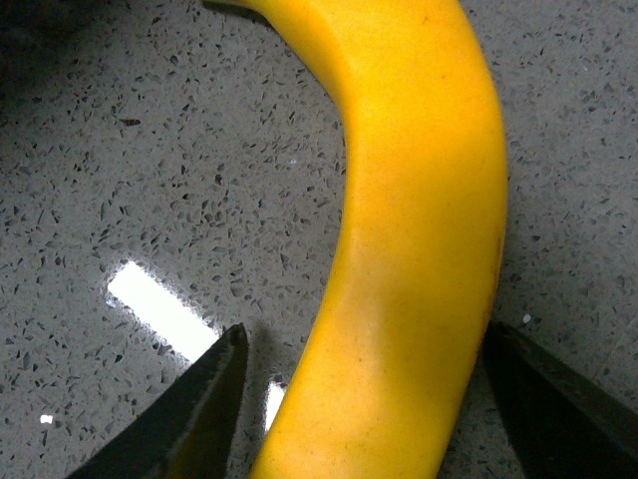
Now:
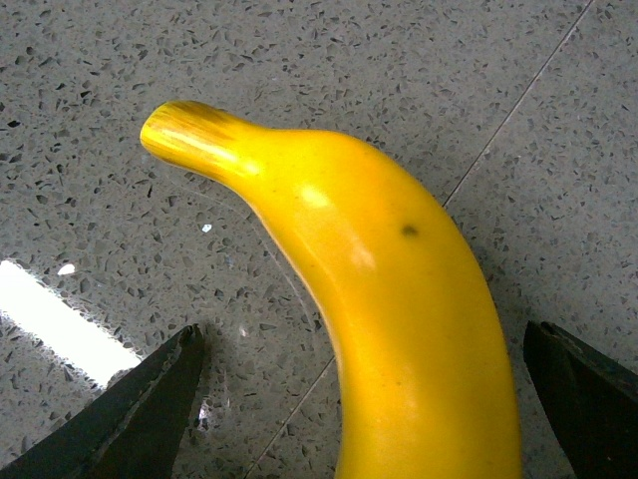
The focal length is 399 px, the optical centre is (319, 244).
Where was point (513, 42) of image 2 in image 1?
out of view
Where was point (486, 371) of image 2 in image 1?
moved
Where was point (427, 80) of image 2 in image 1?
out of view
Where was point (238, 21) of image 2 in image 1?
out of view
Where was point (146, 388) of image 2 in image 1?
on the gripper
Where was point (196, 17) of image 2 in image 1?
out of view
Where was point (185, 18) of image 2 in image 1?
out of view
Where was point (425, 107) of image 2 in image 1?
out of view
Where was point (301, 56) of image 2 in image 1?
out of view
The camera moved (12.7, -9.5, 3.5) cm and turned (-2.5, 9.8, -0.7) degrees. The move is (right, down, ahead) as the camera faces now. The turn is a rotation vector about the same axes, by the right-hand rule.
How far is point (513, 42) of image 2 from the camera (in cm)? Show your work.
Match in image 1: out of view, so can't triangulate
Depth by eye: about 13.3 cm
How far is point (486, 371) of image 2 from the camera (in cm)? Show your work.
Match in image 1: it moved, so can't triangulate
Depth by eye: about 7.4 cm
